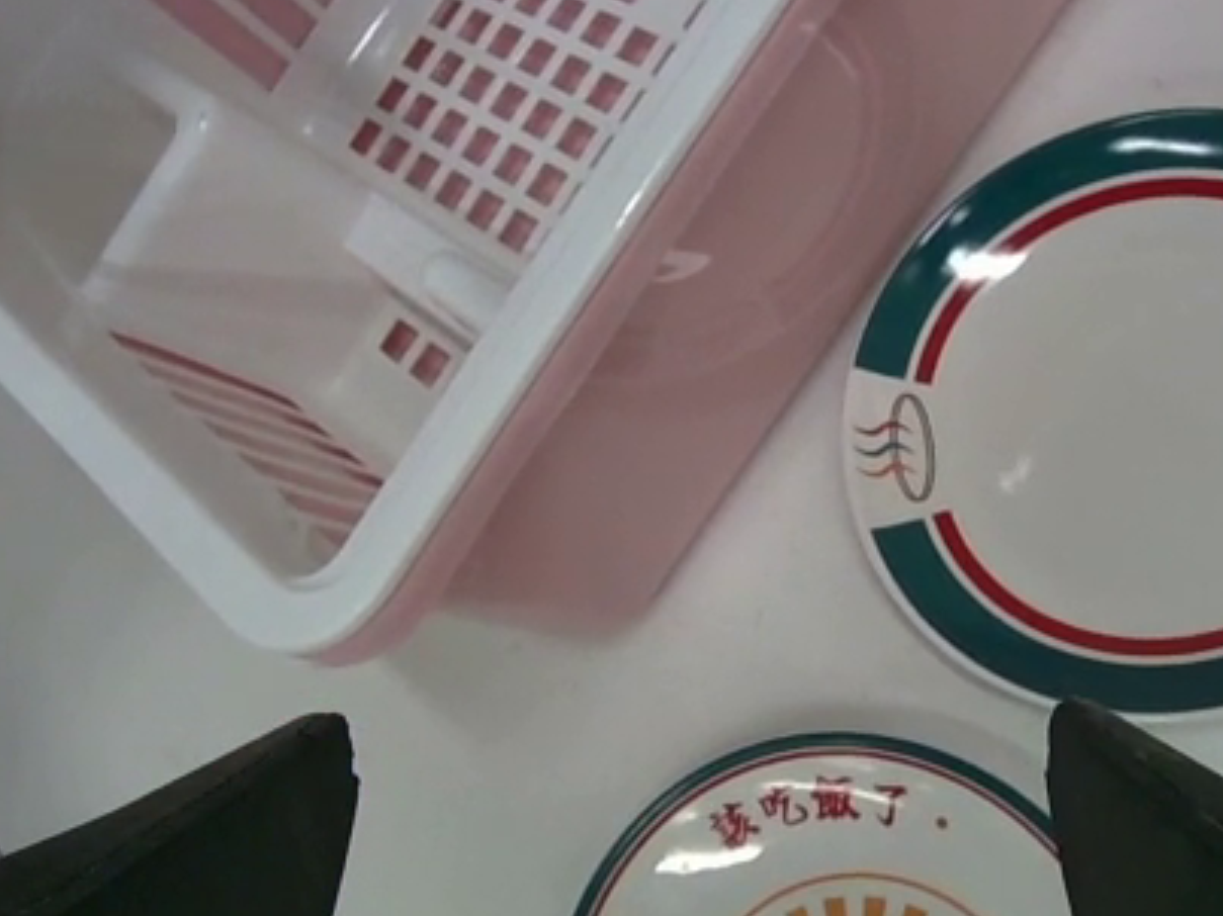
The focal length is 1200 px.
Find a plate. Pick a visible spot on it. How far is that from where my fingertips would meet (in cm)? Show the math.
Where the fingertips would meet: pixel (698, 734), depth ~ 14.9 cm
Plate: pixel (1182, 410), depth ~ 34.2 cm
Forward = object depth - fingertip depth = 34.2 - 14.9 = 19.3 cm
Right of the fingertips ~ 13.1 cm
Down from the fingertips ~ -6.7 cm
Straight-line distance = sqrt(forward**2 + right**2 + down**2) = sqrt(19.3**2 + 13.1**2 + (-6.7)**2) = 24.3 cm
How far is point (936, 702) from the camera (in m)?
0.35
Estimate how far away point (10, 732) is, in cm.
51.5
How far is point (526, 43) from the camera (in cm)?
45.5
